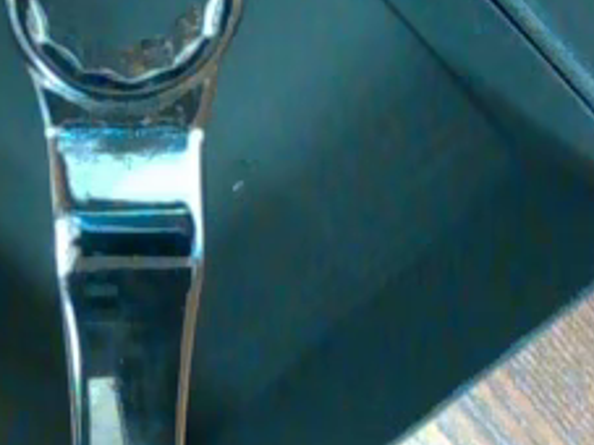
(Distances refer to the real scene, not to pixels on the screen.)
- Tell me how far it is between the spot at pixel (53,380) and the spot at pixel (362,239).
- 0.11 metres
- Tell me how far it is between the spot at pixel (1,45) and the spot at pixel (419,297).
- 0.14 metres
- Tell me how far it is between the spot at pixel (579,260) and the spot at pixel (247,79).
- 0.10 metres
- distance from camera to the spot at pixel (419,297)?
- 0.25 metres
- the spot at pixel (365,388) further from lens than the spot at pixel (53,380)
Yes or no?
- No
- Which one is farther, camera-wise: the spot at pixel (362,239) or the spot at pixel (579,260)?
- The spot at pixel (362,239)
